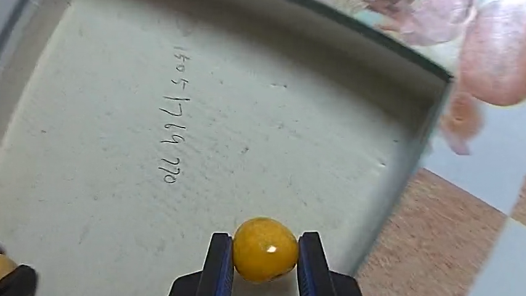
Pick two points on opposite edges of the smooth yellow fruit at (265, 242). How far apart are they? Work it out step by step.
True size: about 2.1 cm
Endpoints: (265, 217), (265, 282)
Apparent size = 282 - 217 = 65 px
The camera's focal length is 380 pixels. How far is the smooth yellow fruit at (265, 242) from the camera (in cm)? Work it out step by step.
Distance from the camera = focal length * true size / apparent size = 380 * 2.1 / 65 = 12.3 cm
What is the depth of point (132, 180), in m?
0.171
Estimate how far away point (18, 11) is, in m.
0.171
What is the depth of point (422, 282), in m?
0.140
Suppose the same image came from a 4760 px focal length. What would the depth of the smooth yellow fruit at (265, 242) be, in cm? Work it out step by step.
Distance from the camera = focal length * true size / apparent size = 4760 * 2.1 / 65 = 153.8 cm
